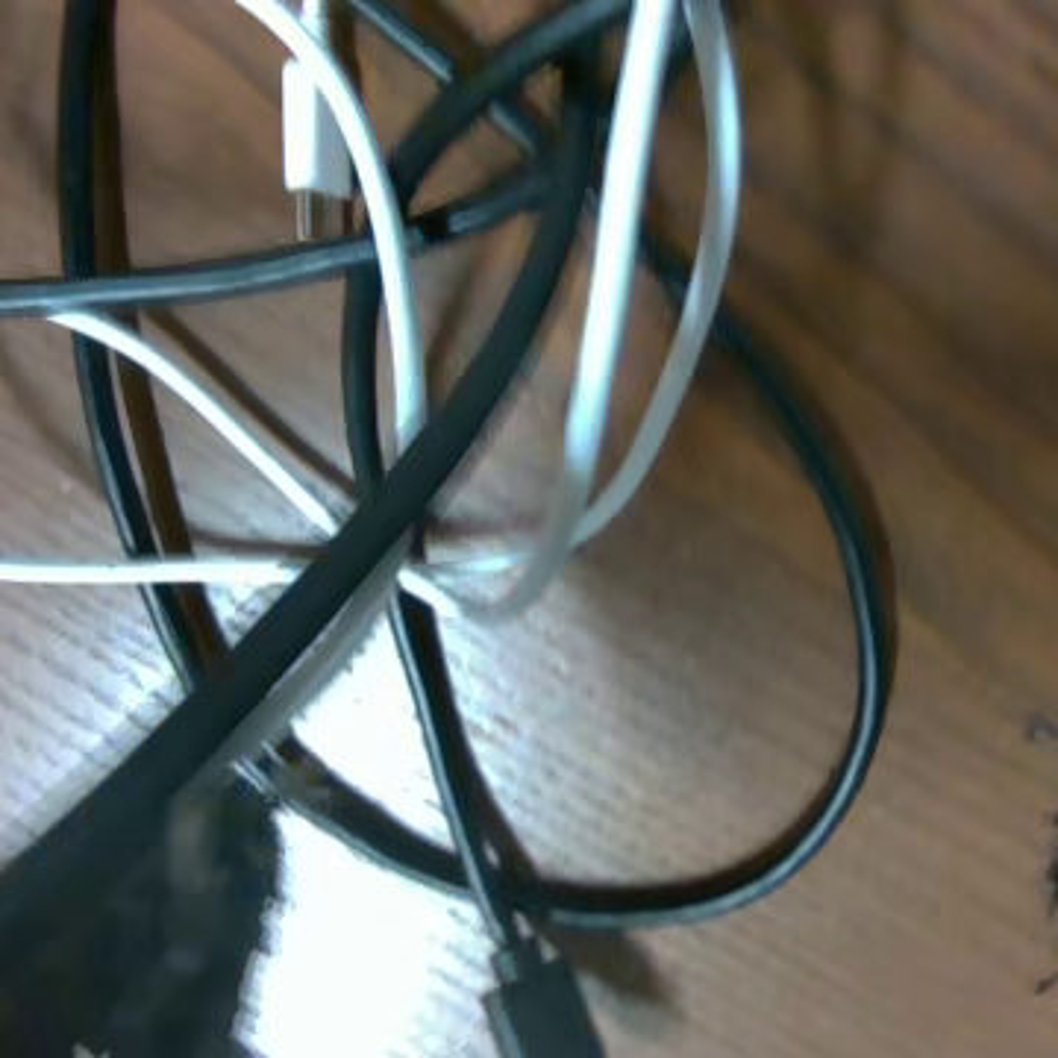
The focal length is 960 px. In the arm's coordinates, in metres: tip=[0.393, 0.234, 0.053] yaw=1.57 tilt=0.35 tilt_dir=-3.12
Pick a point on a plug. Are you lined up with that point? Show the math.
Plug: at (536, 1015)
Going straight down, the gripper lands at: (652, 705)
Offset right in the picture ≈ -0.019 m
Offset up in the picture ≈ -0.053 m
Picture right, in the arm's axes = (cos(yaw), sin(yaw)) = (cos(1.57), sin(1.57)) = (0.001, 1.000)
Picture up, in the arm's axes = (-sin(yaw), cos(yaw)) = (-1.000, 0.001)
Move = offset right × picture right + offset up × picture up = -0.019 × (0.001, 1.000) + (-0.053) × (-1.000, 0.001) = (0.053, -0.019) m
New position = tip + move = (0.393, 0.234) + (0.053, -0.019) = (0.446, 0.215) m
Length of the move = √(0.053² + (-0.019)²) = 0.056 m
Lined up (within 0.02 m)? 0.056 ≥ 0.02, so no
